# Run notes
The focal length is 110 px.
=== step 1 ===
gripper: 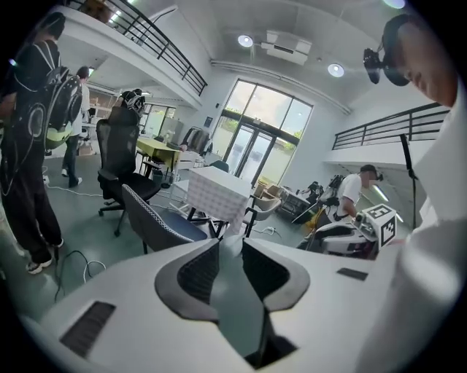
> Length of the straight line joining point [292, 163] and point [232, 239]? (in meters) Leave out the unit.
3.67
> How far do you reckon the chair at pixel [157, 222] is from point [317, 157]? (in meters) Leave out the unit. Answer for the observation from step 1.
4.93
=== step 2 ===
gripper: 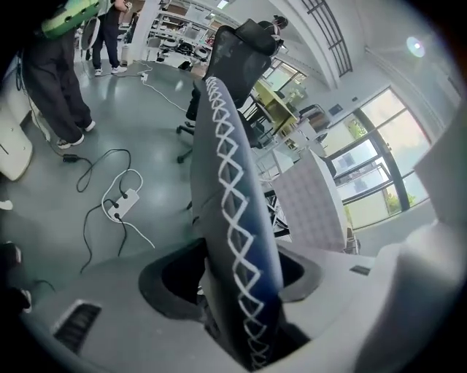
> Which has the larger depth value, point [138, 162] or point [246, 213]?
point [138, 162]
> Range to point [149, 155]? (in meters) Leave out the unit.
0.77
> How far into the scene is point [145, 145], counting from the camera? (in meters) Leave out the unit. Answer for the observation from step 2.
0.77
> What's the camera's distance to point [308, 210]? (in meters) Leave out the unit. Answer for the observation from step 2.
0.66
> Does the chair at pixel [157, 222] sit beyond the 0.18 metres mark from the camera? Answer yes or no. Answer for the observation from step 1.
Yes
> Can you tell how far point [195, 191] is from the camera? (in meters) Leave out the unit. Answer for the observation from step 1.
1.14
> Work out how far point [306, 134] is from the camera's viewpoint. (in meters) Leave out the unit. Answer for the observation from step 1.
3.54
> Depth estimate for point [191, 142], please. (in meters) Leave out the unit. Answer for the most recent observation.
1.06
